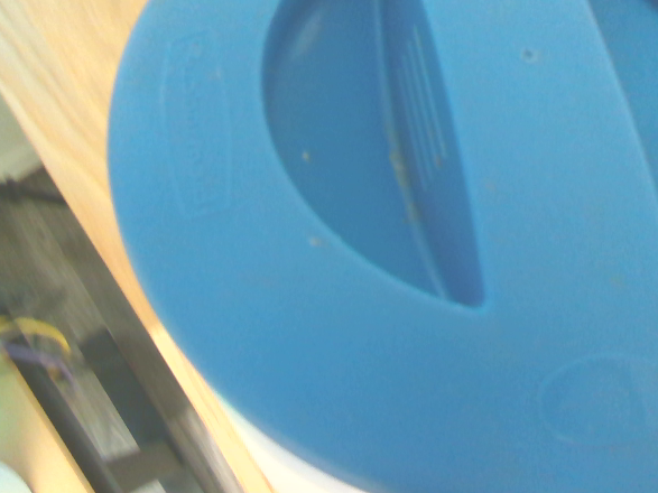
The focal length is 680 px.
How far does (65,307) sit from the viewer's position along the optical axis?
4.378 ft

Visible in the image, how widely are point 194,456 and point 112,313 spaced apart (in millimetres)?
317

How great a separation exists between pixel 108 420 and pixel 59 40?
960mm

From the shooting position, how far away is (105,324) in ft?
4.340

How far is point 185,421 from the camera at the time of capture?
1281 millimetres

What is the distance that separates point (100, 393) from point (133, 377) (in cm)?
7.7

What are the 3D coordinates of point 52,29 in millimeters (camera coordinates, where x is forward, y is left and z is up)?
(521, 210, 165)

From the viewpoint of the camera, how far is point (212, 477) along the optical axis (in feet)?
4.141

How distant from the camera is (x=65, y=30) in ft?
1.706

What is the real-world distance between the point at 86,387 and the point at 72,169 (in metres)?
0.920

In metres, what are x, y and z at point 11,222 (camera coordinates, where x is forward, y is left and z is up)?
(1.365, 0.633, 0.048)

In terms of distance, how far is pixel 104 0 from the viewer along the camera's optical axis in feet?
1.710

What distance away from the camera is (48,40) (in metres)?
0.520

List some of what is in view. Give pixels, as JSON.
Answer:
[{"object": "blue lid", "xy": [416, 236]}]

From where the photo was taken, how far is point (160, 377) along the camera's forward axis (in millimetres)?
1299
